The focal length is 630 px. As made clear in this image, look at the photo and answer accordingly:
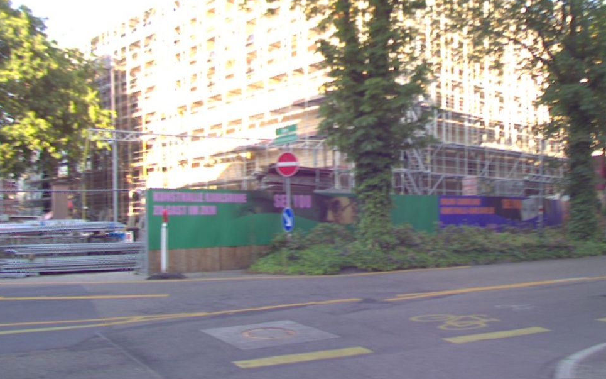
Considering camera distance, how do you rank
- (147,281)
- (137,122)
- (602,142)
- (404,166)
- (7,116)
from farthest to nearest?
(137,122) > (7,116) > (602,142) > (404,166) > (147,281)

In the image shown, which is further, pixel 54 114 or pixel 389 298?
pixel 54 114

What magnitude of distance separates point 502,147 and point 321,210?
3224cm

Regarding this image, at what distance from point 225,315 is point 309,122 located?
30.6 metres

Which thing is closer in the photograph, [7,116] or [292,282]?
[292,282]

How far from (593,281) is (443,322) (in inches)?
253

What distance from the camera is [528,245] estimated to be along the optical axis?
18.5 meters

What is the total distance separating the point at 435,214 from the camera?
21.7 m

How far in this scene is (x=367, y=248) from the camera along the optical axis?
15513 mm

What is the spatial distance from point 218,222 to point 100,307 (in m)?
6.53

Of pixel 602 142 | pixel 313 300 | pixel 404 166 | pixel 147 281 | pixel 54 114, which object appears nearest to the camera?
pixel 313 300

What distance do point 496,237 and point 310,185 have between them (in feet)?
20.2

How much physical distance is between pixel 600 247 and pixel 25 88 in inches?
1448

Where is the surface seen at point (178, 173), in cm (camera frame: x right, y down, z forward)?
(-997, -121, 5101)

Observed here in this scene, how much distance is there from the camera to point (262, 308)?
376 inches

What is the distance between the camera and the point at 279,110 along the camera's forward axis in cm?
3840

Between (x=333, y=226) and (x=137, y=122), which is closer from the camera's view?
(x=333, y=226)

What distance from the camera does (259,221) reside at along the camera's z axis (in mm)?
17076

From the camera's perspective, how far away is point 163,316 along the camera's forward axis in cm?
894

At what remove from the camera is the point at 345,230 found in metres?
17.3

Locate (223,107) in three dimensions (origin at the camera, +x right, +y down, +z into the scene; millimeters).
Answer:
(-5820, -5898, 47308)

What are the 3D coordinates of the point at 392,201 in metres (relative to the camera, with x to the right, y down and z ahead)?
(2.35, 0.31, 16.24)

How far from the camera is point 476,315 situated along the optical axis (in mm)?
9063
